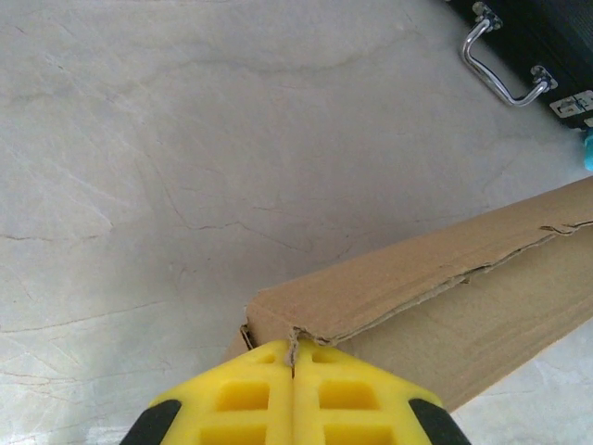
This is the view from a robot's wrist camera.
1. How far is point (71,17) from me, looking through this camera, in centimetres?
around 22.6 cm
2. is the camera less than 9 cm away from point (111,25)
no
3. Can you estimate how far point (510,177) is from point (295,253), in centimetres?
around 26.7 cm
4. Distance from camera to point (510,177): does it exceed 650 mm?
no
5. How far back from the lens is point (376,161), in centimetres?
around 31.6 cm
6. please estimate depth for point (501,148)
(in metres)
around 0.385 m
